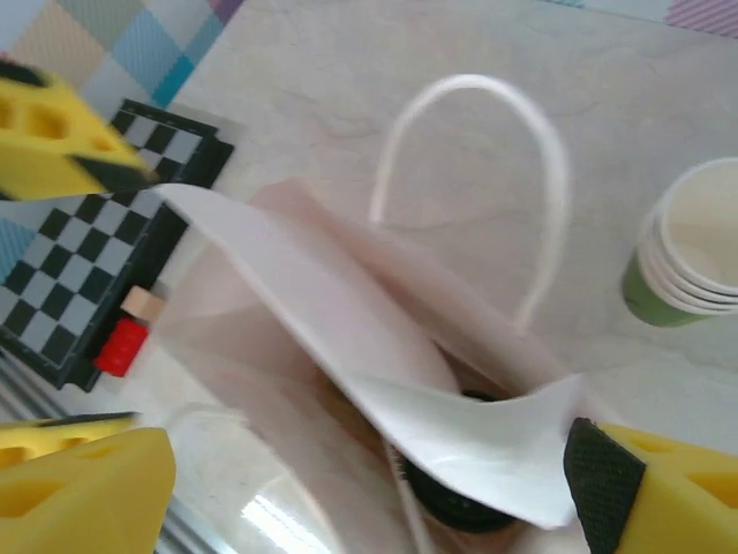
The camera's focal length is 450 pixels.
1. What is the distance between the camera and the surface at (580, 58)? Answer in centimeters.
Somewhere near 51 cm.
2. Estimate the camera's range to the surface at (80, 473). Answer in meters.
Estimated at 0.07 m.
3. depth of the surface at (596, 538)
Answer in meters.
Approximately 0.08 m.
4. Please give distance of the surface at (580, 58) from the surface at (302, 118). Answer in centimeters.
Roughly 34 cm in a straight line.
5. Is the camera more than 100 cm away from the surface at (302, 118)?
No.
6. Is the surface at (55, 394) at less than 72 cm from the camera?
Yes.
